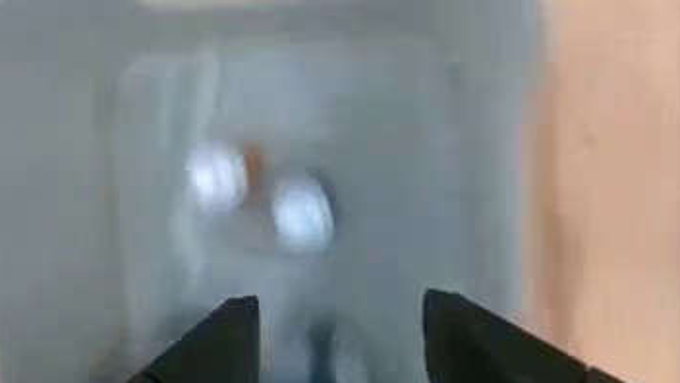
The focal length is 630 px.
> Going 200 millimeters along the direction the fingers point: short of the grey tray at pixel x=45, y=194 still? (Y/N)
N
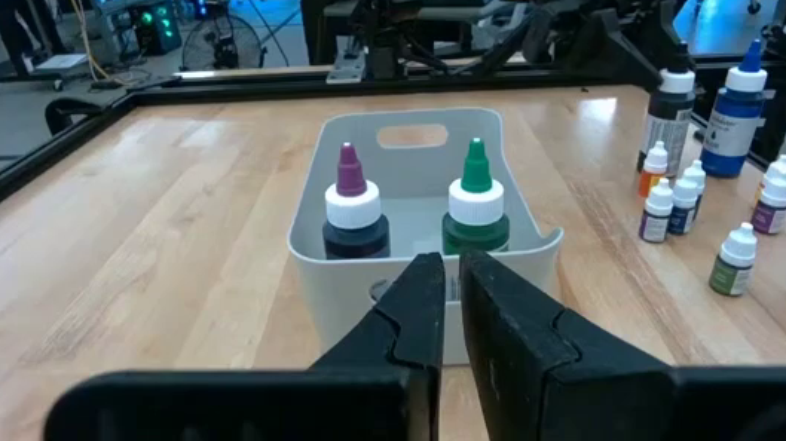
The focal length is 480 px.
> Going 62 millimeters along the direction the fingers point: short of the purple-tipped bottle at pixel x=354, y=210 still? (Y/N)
Y
